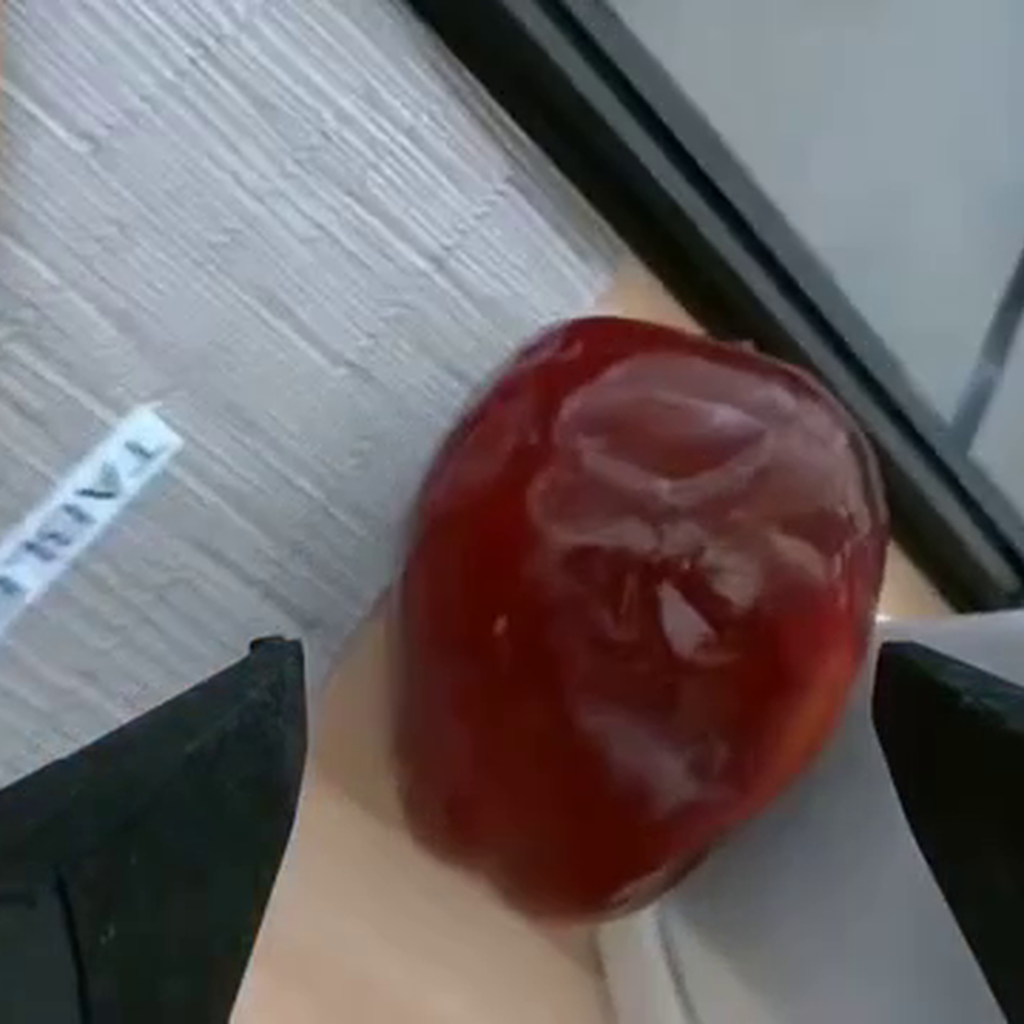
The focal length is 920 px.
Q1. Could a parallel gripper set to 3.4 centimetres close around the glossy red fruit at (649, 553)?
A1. no

